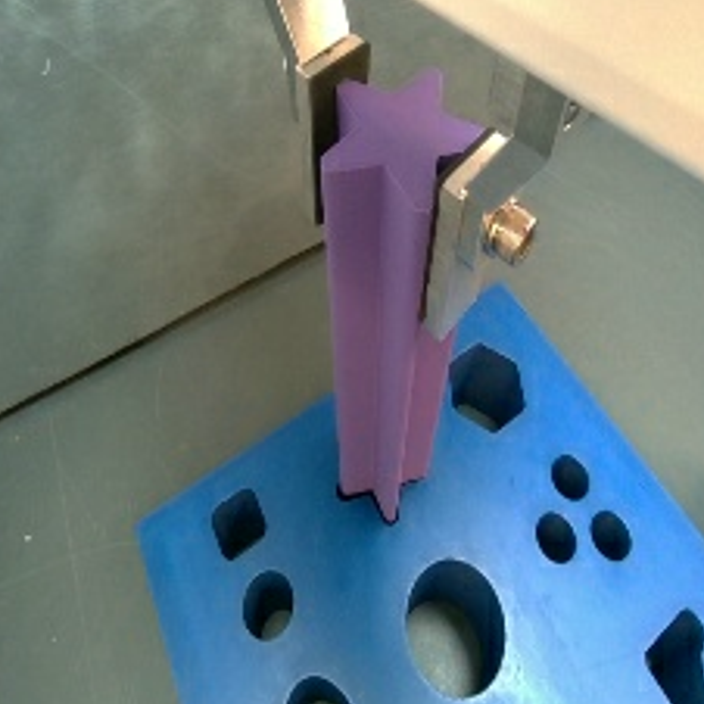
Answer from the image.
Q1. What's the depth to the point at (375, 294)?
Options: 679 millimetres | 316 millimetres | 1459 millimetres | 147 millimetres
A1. 147 millimetres

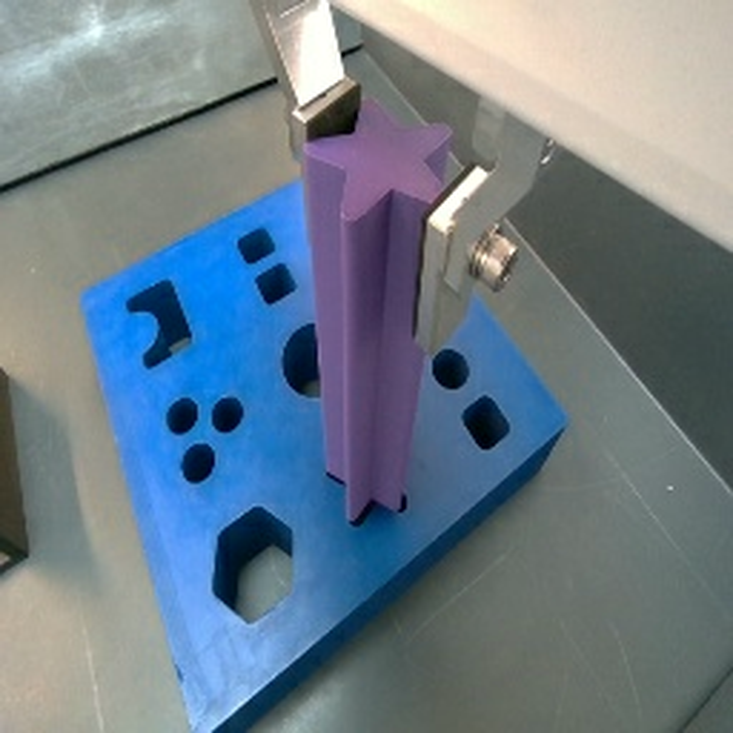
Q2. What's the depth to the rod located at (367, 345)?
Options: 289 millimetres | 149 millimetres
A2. 149 millimetres

